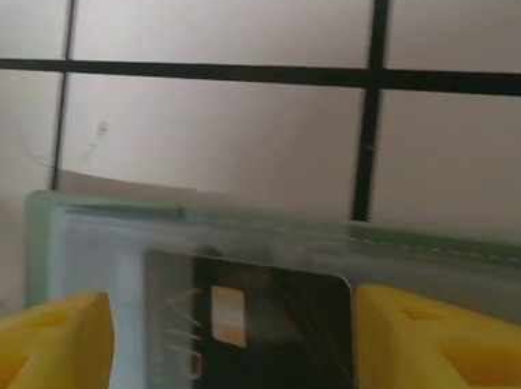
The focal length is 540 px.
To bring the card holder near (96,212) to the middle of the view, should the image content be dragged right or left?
right

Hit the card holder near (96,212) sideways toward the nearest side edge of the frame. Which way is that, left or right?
left

